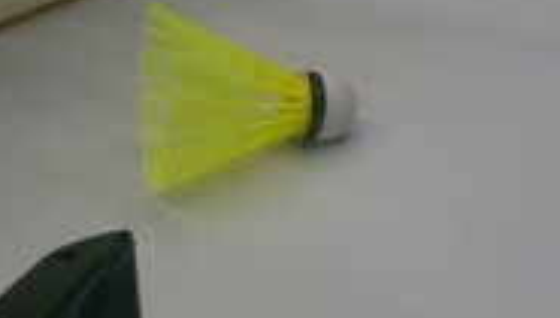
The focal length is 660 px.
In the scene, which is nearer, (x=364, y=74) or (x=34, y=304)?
(x=34, y=304)

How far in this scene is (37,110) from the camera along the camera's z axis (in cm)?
30.4

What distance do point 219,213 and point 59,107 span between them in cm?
11.6

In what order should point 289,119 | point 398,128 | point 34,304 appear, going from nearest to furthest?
1. point 34,304
2. point 289,119
3. point 398,128

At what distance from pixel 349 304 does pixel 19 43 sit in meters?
0.264

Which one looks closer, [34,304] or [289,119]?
[34,304]

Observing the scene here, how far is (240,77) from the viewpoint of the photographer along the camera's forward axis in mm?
238

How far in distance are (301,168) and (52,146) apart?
0.343 feet

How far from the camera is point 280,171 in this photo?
24.8 cm

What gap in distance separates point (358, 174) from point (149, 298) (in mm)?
89

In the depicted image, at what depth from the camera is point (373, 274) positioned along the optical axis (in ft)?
0.646

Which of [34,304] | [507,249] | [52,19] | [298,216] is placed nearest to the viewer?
[34,304]

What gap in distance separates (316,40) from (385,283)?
17.8cm

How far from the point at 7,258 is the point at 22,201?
0.032m

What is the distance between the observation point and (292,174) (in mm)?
246

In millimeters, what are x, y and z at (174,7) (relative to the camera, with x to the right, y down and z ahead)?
(-60, -87, 397)

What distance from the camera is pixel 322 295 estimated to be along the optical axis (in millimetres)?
192

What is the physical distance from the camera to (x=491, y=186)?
228mm

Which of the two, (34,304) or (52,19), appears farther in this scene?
(52,19)

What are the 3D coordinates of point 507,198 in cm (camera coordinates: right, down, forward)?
(7.9, 1.4, 22.2)

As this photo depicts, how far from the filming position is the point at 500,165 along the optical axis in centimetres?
23.9

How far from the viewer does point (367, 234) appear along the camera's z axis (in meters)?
0.212

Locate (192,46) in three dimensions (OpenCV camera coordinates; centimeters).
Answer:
(-3.0, -3.8, 23.5)
